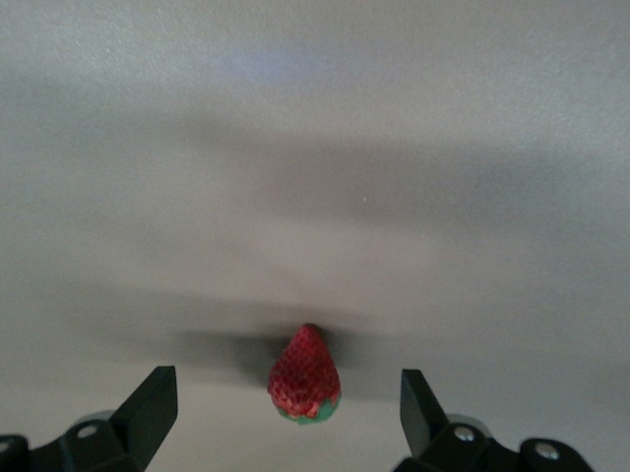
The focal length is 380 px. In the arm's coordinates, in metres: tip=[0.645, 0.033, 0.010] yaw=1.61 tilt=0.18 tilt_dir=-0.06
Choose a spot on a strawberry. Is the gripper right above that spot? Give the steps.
Strawberry: pixel (304, 378)
Where the gripper would land: (292, 376)
Error right in the picture ≈ 0.006 m
Error up in the picture ≈ 0.006 m
Picture right, in the arm's axes = (cos(yaw), sin(yaw)) = (cos(1.61), sin(1.61)) = (-0.039, 0.999)
Picture up, in the arm's axes = (-sin(yaw), cos(yaw)) = (-0.999, -0.039)
Move = error right × picture right + error up × picture up = 0.006 × (-0.039, 0.999) + 0.006 × (-0.999, -0.039) = (-0.006, 0.006) m
Goal = tip + move = (0.645, 0.033) + (-0.006, 0.006) = (0.639, 0.039) m
Length of the move = √((-0.006)² + 0.006²) = 0.008 m
Lined up (within 0.02 m)? 0.008 < 0.02, so yes
